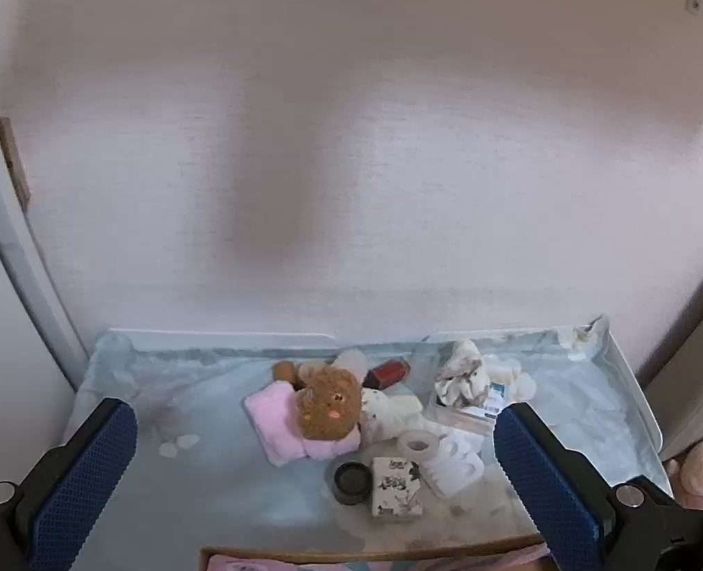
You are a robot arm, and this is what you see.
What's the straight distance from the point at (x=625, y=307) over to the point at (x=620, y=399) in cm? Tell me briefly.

Looks like 15.5 centimeters.

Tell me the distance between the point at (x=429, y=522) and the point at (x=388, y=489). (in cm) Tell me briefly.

Close to 5.7 centimeters.

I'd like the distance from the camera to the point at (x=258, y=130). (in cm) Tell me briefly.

Depth: 34.2 centimeters.

